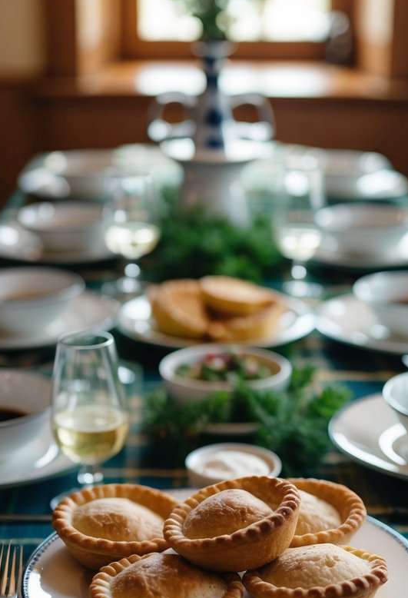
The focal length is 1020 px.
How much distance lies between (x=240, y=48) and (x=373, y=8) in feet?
1.91

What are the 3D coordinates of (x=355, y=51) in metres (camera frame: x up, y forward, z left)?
(1.01, 4.13, -0.61)

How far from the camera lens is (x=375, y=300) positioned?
144 cm

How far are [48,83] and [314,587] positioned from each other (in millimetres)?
3191

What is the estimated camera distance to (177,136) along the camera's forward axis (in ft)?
7.16

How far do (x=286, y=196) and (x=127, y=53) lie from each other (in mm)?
2680

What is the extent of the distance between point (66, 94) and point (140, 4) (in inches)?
28.9

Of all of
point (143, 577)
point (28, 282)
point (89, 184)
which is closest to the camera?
point (143, 577)

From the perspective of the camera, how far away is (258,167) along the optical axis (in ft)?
9.09

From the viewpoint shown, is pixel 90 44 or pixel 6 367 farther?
pixel 90 44

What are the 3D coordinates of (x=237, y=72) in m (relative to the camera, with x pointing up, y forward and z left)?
(0.88, 3.94, -0.13)

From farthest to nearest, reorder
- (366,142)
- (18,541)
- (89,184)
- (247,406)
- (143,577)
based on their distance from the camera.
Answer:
(366,142), (89,184), (247,406), (18,541), (143,577)

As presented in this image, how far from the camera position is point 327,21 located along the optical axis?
13.7 ft

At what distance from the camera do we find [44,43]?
3695mm

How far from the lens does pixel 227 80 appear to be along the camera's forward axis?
12.5 ft

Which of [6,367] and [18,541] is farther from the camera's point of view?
[6,367]

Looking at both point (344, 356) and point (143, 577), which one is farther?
point (344, 356)

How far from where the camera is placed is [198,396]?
118cm

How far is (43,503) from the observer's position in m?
0.99

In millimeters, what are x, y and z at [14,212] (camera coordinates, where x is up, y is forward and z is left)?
(191, 2247, 417)

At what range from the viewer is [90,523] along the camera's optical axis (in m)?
0.81

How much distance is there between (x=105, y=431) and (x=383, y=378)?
50 centimetres

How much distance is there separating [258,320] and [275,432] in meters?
0.39
